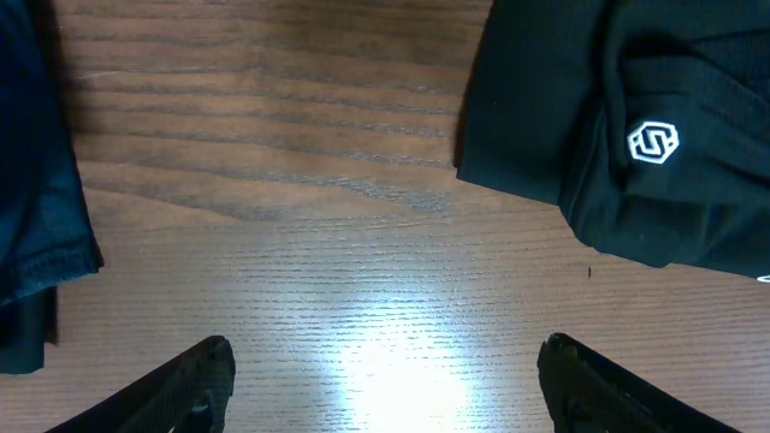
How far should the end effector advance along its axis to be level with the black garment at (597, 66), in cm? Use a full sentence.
Moving straight along its axis, the tool tip reaches the level of the black garment at (597, 66) after 12.2 centimetres.
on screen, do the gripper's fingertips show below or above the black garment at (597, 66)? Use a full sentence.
In the photo, the gripper's fingertips are below the black garment at (597, 66).
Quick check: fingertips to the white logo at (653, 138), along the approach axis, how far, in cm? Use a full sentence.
The along-axis distance from the fingertips to the white logo at (653, 138) works out to 8.5 centimetres.
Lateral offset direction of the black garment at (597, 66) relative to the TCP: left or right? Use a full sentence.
To grasp the black garment at (597, 66), the jaws have to slide right.
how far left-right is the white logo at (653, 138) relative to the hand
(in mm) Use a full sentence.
Relative to the jaws, the side-to-side position of the white logo at (653, 138) is 109 millimetres right.
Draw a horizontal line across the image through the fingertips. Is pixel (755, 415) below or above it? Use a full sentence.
Pixel (755, 415) appears below the fingertips in the image.
